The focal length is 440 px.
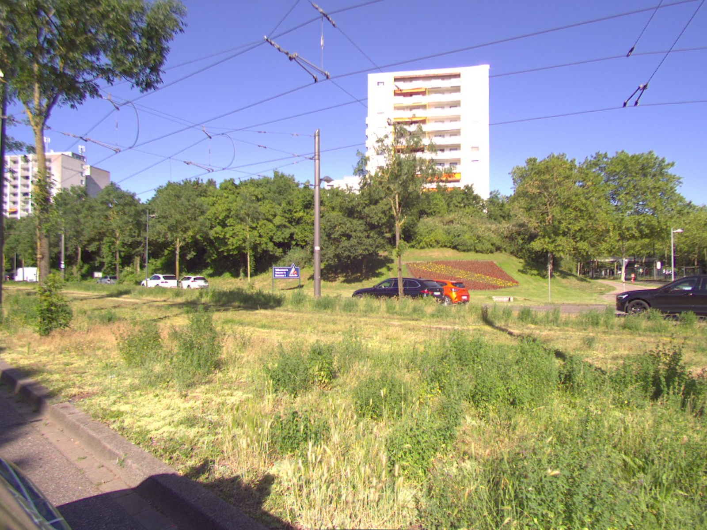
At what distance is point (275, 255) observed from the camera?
47.3 meters

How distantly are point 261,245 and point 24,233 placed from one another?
28027mm

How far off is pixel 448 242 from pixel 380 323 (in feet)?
118

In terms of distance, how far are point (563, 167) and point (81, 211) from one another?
45.9 m

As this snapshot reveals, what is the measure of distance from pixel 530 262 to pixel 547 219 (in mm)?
8002

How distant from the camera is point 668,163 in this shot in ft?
200

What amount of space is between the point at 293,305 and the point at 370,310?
345 centimetres

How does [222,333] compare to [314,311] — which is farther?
[314,311]

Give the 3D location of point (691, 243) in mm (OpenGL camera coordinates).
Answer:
(54517, 3433, -69362)

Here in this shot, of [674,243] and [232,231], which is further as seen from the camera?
[674,243]

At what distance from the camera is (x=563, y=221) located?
39632 mm

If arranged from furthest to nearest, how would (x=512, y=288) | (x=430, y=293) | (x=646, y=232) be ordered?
1. (x=646, y=232)
2. (x=512, y=288)
3. (x=430, y=293)

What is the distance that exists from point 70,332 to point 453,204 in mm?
51478

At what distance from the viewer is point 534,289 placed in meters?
36.4

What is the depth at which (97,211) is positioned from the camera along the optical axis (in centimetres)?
3897

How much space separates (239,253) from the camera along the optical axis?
163ft

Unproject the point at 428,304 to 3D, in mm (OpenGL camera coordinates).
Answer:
(2720, -1373, -15838)

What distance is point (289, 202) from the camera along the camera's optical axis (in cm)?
4844

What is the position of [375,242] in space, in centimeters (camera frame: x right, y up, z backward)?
(186, 187, -3708)

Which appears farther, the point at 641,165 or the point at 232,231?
the point at 641,165

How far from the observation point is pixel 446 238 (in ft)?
154

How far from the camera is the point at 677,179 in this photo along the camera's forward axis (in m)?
61.1

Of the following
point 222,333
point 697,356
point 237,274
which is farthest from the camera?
point 237,274
